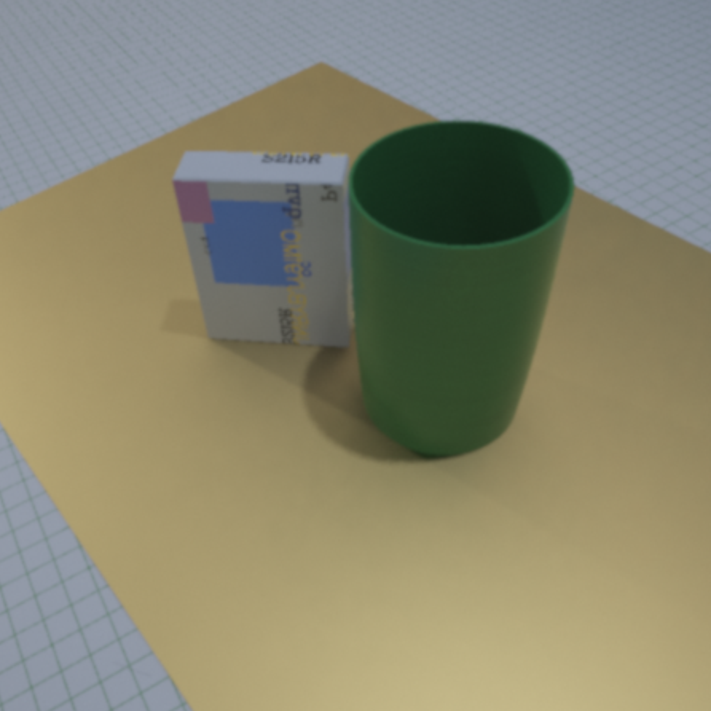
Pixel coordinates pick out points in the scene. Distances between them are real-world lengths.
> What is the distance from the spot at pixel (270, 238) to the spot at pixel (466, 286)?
~102 mm.
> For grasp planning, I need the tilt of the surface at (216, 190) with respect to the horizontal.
~90 deg.
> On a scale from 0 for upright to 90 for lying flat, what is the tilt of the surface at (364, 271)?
~1 deg.
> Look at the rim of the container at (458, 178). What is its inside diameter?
~70 mm.
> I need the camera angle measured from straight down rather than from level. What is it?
~42 deg.
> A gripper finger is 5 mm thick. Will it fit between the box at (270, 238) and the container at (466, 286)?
Yep.
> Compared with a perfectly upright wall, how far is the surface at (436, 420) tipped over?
~3 deg.
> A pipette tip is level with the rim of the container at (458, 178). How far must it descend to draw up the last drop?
~104 mm.
